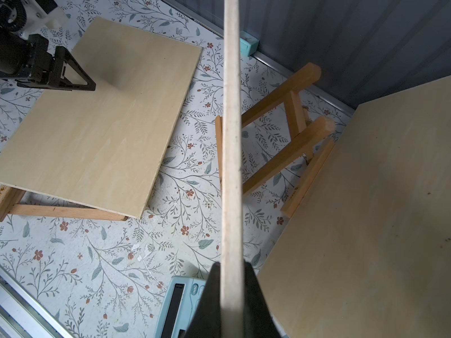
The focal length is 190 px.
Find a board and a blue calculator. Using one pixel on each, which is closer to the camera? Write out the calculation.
Board: at (84, 150), depth ≈ 39.2 cm
Blue calculator: at (185, 288), depth ≈ 34.7 cm
Compare the depths: 34.7 < 39.2
Closer: blue calculator
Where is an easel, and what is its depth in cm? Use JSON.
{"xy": [309, 131], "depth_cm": 23.3}
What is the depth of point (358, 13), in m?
0.358
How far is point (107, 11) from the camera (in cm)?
56.0
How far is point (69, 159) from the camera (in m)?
0.383
